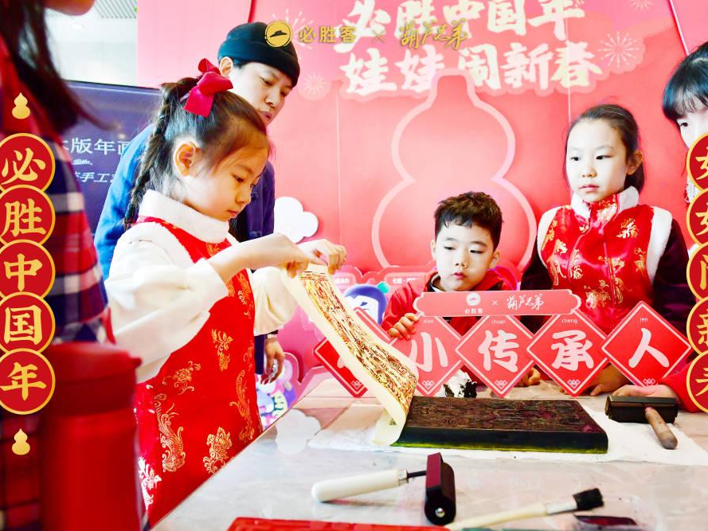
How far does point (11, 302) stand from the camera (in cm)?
49

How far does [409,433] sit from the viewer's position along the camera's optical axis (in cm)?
92

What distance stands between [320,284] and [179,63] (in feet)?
2.74

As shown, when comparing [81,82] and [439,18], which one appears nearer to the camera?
[81,82]

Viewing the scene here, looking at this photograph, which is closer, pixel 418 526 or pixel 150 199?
pixel 418 526

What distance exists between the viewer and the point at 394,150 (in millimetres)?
1525

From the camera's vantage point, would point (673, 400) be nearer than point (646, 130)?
Yes

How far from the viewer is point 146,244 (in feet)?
3.06

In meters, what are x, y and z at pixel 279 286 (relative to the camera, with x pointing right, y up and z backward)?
(-0.18, -0.05, -1.24)

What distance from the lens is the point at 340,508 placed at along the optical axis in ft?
2.27

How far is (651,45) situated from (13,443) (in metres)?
1.62

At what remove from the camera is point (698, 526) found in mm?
619

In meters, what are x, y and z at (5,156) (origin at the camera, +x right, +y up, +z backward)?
(-0.32, 0.10, -0.48)

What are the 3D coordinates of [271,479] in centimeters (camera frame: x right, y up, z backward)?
(-13, -33, -80)

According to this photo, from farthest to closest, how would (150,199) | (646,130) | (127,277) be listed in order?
(646,130) > (150,199) > (127,277)

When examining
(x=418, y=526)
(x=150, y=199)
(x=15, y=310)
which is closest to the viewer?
(x=15, y=310)

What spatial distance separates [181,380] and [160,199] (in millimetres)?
349

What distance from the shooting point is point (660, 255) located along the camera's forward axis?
1.34 metres

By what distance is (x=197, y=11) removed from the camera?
146 centimetres

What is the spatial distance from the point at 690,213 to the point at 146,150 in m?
1.03

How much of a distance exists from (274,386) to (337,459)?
31.4 inches

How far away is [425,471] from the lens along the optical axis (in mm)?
728

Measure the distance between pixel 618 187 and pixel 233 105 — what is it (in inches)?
40.5
